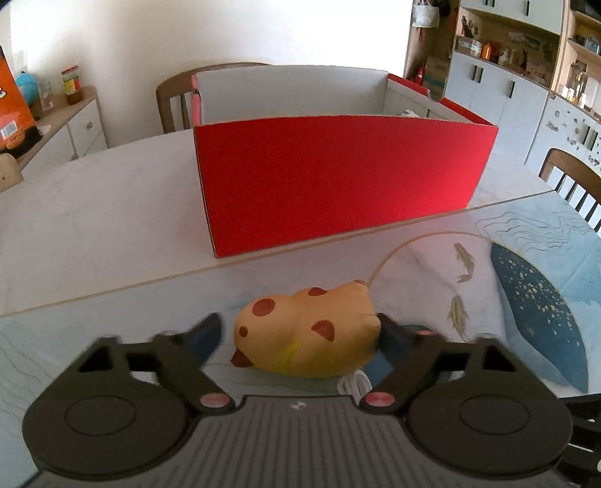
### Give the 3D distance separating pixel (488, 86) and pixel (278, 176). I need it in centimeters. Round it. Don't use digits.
Two hundred thirty-nine centimetres.

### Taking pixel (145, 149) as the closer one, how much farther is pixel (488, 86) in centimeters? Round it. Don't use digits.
One hundred nineteen centimetres.

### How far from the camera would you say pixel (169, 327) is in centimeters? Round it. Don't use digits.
Seventeen centimetres.

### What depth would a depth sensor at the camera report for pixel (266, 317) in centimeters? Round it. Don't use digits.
Twelve centimetres.

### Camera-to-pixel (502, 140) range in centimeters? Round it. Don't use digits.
One hundred sixty-two centimetres.

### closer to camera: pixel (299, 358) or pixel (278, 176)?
Pixel (299, 358).

